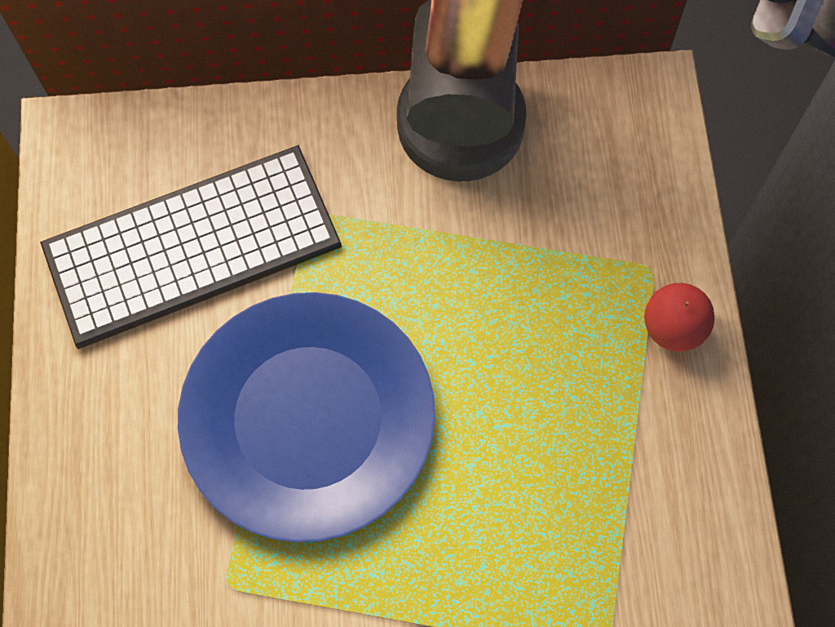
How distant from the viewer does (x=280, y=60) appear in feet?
5.03

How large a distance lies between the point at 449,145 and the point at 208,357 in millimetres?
348

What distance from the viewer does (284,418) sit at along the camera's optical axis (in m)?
1.28

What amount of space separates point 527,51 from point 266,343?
0.54m

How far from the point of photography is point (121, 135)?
4.589 ft

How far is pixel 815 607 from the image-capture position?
5.691 ft

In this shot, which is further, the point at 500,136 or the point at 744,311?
the point at 744,311

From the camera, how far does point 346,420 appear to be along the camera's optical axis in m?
1.28

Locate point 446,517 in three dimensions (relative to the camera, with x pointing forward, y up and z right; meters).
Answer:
(1.244, -0.205, 0.029)

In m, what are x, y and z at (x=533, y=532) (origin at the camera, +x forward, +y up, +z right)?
(1.238, -0.220, 0.117)

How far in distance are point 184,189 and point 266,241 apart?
11.2cm

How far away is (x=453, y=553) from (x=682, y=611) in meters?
0.23

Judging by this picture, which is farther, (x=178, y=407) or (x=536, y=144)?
(x=536, y=144)

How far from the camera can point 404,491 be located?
4.044 feet

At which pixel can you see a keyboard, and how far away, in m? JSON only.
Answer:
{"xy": [188, 246], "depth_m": 1.330}

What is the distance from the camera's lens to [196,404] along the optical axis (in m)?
1.27

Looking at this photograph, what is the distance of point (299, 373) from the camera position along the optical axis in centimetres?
129.3
